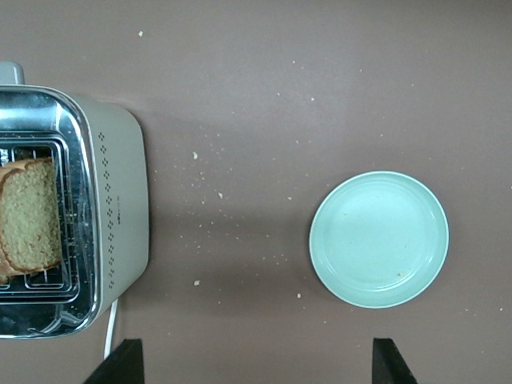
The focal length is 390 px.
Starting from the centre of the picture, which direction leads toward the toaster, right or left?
left

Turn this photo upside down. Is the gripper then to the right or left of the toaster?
left

